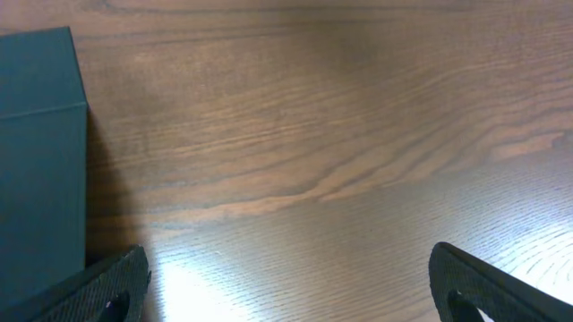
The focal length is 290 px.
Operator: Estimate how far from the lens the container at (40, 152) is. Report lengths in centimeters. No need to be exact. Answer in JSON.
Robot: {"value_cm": 26}
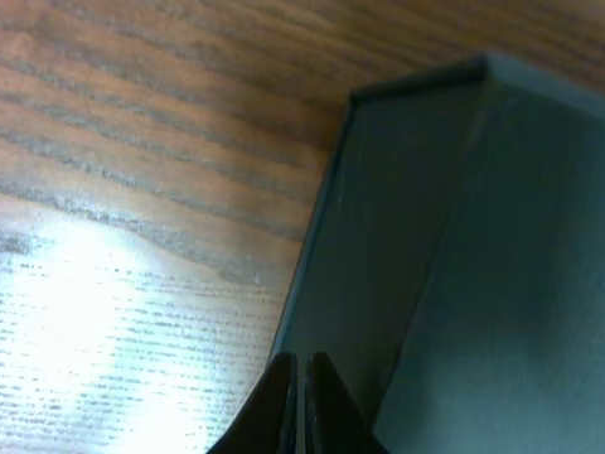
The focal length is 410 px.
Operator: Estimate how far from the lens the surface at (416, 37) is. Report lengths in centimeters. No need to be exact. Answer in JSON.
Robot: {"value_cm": 15}
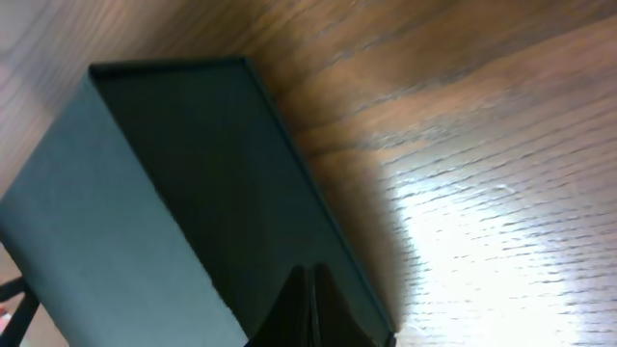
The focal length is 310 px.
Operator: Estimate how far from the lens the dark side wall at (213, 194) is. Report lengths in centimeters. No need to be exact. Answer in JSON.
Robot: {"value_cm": 12}
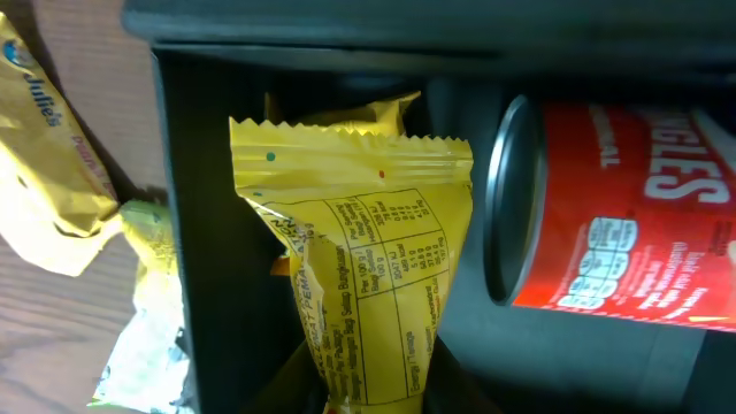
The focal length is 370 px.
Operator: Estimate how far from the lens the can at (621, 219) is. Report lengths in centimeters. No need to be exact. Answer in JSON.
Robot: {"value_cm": 9}
